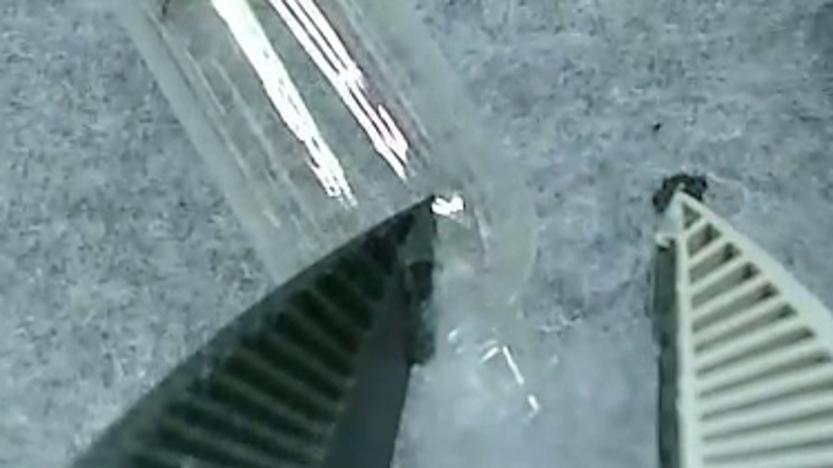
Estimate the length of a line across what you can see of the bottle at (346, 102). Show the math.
True span ≈ 4.8 cm
Edge pixels: (219, 183), (435, 46)
Apparent span = √((435 - 219)² + (183 - 46)²) = 256 px
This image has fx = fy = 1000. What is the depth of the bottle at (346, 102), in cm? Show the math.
Depth = focal length × true span / apparent span = 1000 × 4.8 / 256 = 18.8 cm
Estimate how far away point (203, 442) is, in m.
0.09
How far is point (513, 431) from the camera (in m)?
0.17
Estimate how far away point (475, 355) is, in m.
0.17
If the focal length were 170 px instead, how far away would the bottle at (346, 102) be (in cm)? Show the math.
Depth = focal length × true span / apparent span = 170 × 4.8 / 256 = 3.2 cm
